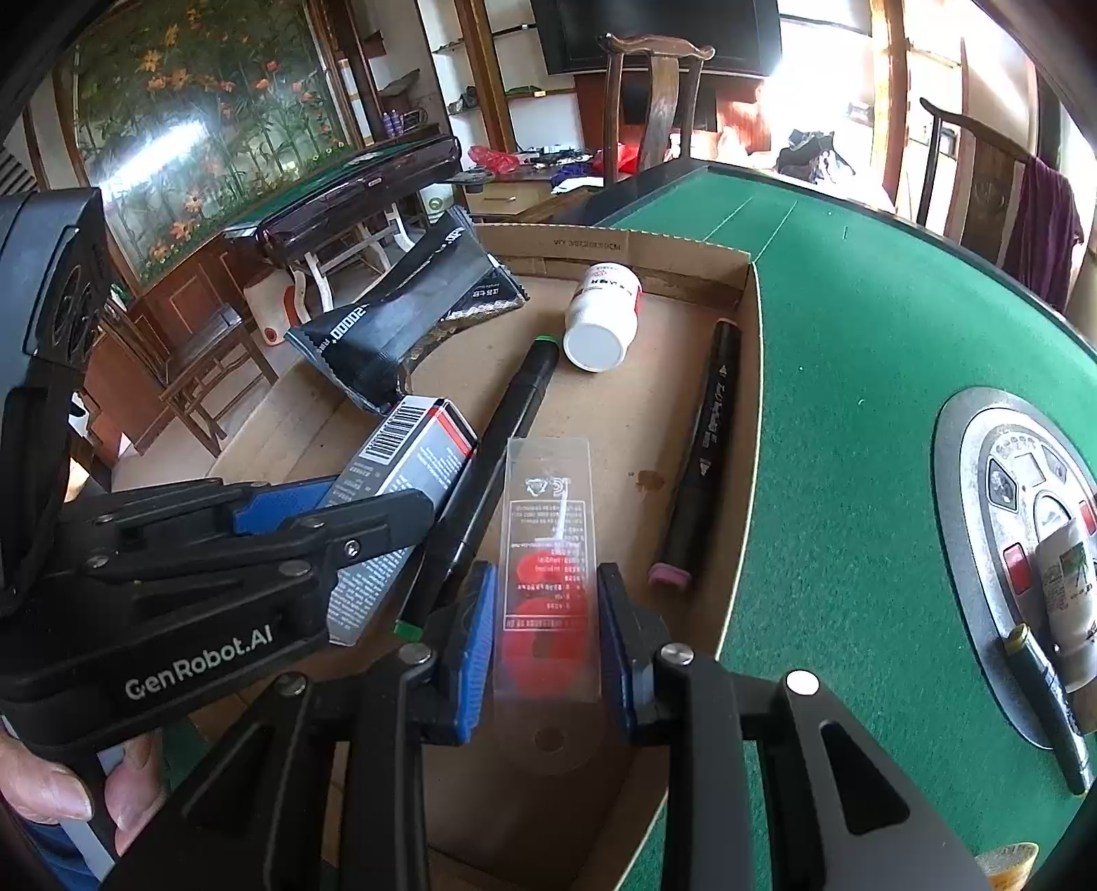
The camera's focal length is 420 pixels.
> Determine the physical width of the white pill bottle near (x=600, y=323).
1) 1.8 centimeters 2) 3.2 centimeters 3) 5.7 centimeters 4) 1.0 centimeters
2
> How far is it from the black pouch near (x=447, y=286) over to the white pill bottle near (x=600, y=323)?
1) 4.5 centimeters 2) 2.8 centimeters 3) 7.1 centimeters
3
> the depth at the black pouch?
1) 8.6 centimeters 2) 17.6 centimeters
2
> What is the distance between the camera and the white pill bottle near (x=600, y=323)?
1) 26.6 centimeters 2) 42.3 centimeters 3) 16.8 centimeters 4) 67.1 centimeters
3
